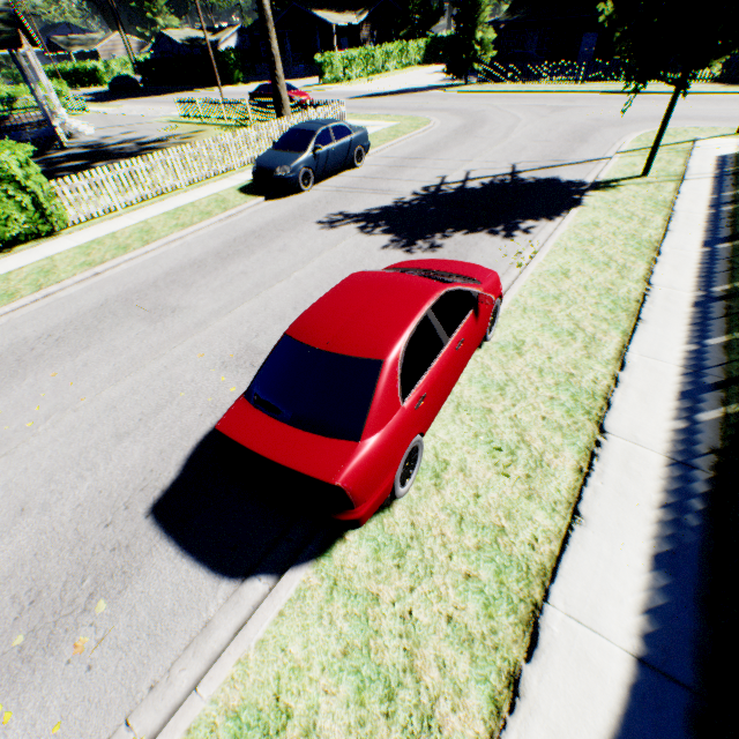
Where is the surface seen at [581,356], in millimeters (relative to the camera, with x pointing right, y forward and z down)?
(3188, 5559, -200)

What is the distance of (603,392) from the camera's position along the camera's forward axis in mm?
5012

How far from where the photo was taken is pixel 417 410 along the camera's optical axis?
375 cm

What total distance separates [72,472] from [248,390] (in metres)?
2.90

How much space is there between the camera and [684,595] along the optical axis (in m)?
3.25

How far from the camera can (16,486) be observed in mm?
4676

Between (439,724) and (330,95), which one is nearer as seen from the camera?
(439,724)

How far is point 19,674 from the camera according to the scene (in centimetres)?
325

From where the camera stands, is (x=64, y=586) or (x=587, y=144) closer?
(x=64, y=586)

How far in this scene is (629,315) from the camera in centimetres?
619

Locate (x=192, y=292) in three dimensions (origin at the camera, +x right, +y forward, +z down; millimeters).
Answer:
(-3845, 8016, -1666)

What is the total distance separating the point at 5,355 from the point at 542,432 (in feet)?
30.2

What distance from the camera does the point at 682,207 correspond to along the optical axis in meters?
9.26

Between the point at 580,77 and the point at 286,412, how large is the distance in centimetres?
3343

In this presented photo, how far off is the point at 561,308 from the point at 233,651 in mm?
6599

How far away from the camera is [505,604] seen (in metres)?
3.29

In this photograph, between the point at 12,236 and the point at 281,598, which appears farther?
the point at 12,236

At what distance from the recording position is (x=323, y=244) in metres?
9.37

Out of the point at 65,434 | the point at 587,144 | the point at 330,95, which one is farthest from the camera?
the point at 330,95

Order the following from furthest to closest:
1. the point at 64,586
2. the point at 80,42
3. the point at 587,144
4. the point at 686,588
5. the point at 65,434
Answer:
1. the point at 80,42
2. the point at 587,144
3. the point at 65,434
4. the point at 64,586
5. the point at 686,588

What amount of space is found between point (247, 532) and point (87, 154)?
82.4 ft

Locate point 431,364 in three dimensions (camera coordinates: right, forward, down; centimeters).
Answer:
(67, 403, -6)

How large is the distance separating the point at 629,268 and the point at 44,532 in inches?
398
